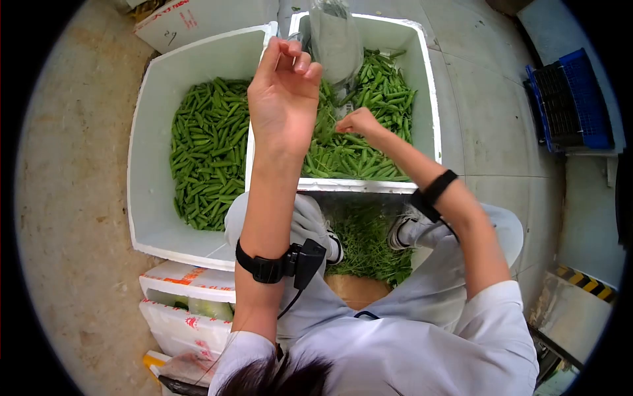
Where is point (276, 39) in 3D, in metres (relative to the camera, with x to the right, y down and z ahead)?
(-0.042, -0.145, 0.138)

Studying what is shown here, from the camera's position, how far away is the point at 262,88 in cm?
15.1

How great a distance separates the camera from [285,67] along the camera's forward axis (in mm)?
174

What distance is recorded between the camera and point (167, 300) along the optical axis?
1.630 feet

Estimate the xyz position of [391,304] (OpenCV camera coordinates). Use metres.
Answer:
(0.155, 0.240, 0.398)

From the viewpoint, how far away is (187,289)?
393mm

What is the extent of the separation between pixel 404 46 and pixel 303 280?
0.792m

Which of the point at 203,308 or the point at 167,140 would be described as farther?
the point at 167,140

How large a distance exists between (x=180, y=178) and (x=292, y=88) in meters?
0.603

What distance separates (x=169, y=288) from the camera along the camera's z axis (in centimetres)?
38.3

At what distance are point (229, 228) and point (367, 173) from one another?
1.434ft

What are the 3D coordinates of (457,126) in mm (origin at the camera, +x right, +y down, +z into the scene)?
(564, -303, 672)

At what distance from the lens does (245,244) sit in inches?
8.57

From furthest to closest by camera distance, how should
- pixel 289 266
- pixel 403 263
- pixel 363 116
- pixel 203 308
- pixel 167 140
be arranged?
pixel 403 263 > pixel 167 140 > pixel 203 308 > pixel 363 116 > pixel 289 266

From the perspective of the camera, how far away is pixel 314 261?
9.59 inches

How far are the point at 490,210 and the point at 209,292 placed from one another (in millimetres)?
643

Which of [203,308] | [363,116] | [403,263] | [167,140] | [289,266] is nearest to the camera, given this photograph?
[289,266]

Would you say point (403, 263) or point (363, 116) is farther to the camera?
point (403, 263)

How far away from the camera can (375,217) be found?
681 millimetres

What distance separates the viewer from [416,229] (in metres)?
0.538

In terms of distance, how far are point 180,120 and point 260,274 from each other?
0.636 metres

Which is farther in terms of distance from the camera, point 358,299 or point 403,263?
point 403,263

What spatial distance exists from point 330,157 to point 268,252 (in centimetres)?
39.7
